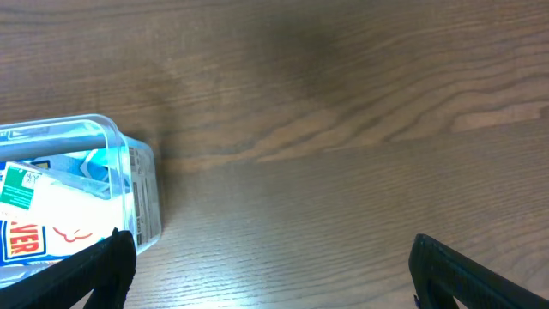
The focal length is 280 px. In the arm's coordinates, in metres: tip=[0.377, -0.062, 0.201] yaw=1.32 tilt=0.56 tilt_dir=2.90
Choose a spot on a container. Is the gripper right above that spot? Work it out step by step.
Container: at (77, 145)
Spot straight below the gripper: (273, 210)
Offset right in the picture ≈ -0.194 m
Offset up in the picture ≈ 0.064 m
Picture right, in the arm's axes = (cos(yaw), sin(yaw)) = (cos(1.32), sin(1.32)) = (0.248, 0.969)
Picture up, in the arm's axes = (-sin(yaw), cos(yaw)) = (-0.969, 0.248)
Move = offset right × picture right + offset up × picture up = -0.194 × (0.248, 0.969) + 0.064 × (-0.969, 0.248) = (-0.110, -0.172) m
Goal = tip + move = (0.377, -0.062) + (-0.110, -0.172) = (0.267, -0.234) m
Length of the move = √((-0.110)² + (-0.172)²) = 0.204 m
Lined up (within 0.02 m)? 0.204 ≥ 0.02, so no
